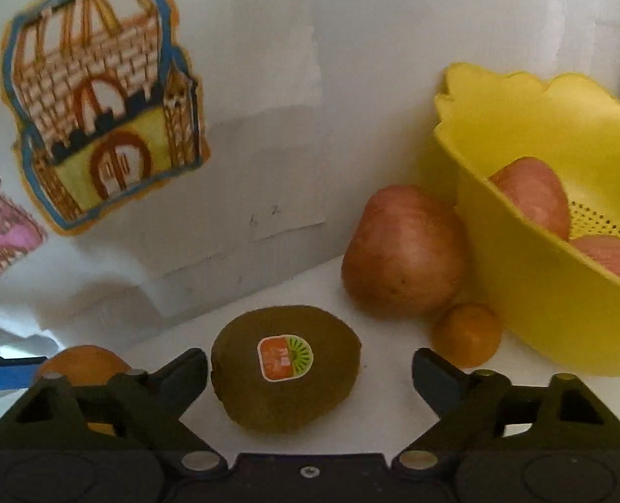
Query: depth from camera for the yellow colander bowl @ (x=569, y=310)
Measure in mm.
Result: 112 mm.
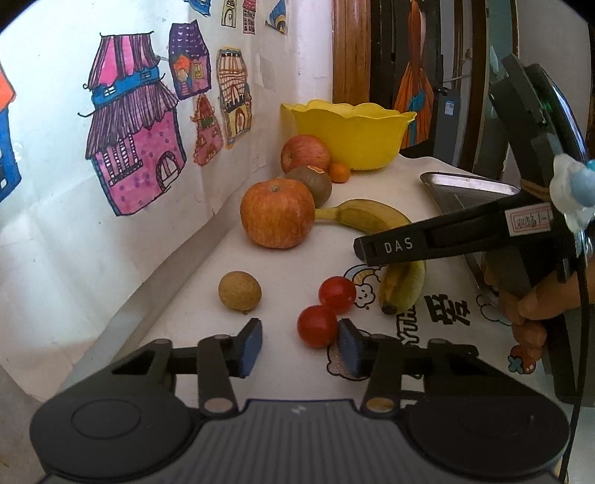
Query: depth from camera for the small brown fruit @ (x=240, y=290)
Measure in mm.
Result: 174 mm.
